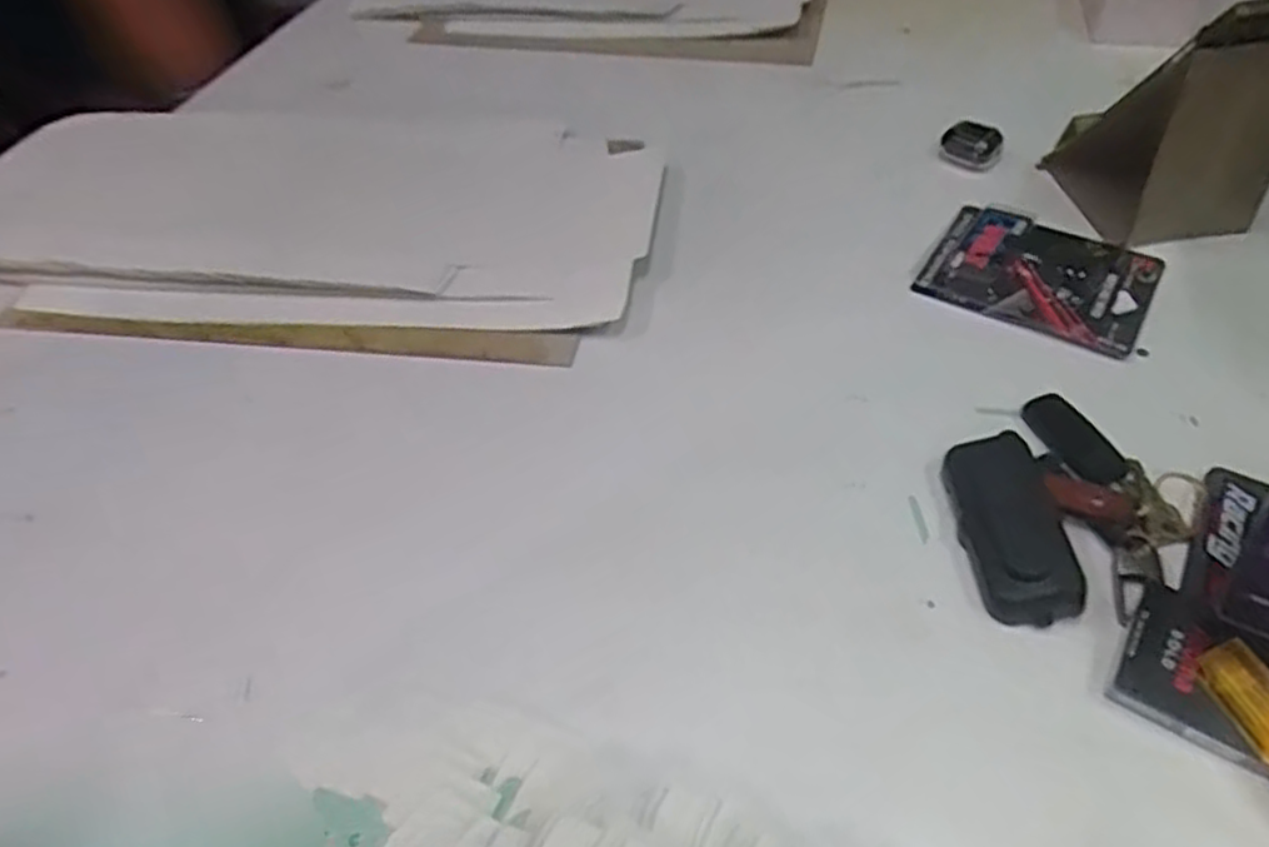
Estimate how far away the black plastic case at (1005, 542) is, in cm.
45.9
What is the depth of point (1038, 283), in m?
0.608
